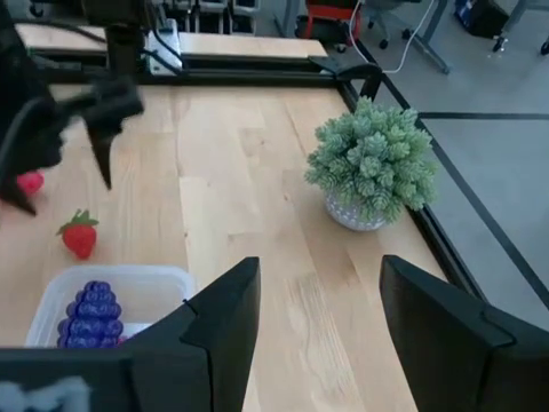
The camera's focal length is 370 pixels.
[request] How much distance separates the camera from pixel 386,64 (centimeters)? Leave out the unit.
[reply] 262
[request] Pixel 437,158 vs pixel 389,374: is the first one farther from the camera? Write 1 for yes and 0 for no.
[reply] 1
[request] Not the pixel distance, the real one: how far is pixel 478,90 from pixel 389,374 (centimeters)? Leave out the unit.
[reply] 280
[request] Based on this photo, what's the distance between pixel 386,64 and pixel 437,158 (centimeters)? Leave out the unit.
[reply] 98
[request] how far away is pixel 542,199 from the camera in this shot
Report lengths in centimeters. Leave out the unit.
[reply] 190
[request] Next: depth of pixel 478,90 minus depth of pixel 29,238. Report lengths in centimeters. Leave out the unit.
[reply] 221
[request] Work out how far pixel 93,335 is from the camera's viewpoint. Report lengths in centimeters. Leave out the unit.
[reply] 29
